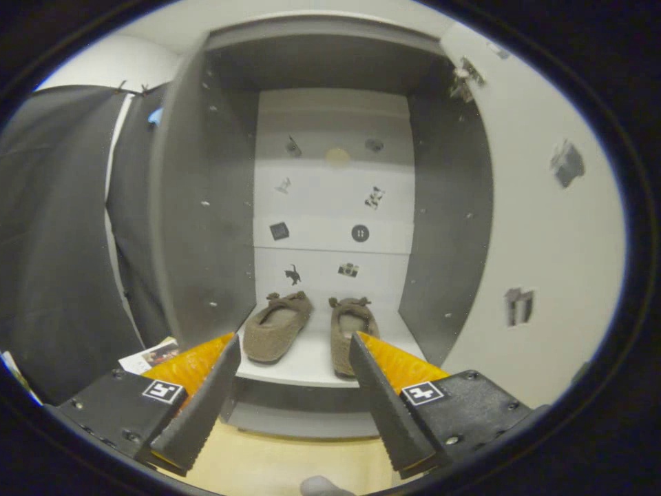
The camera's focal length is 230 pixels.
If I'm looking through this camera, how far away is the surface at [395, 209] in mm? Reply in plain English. About 483 mm.
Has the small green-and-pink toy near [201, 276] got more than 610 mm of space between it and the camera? I'd need a view that shows the small green-and-pink toy, and this one doesn't.
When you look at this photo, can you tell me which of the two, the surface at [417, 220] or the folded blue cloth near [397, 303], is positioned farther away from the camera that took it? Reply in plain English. I can't answer that: there isn't a folded blue cloth in the photo.
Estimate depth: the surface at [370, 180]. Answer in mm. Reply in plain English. The surface at [370, 180] sits about 475 mm away.
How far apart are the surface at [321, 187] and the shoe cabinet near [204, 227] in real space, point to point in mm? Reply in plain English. They're about 280 mm apart.
